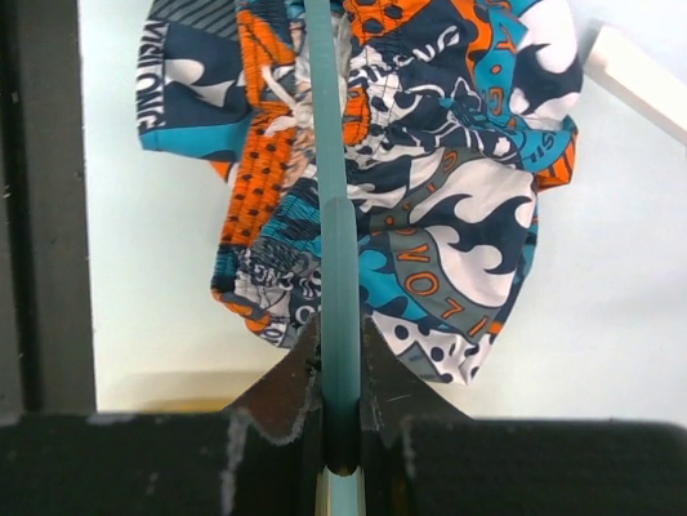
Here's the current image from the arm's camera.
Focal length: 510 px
Give a pixel on the shorts, and its distance along the optical axis in centimeters.

x=445, y=183, 31.0 cm

What depth would a depth sensor at the camera report for point x=396, y=59?

25.8 cm.

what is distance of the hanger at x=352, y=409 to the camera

No hanger in this image.

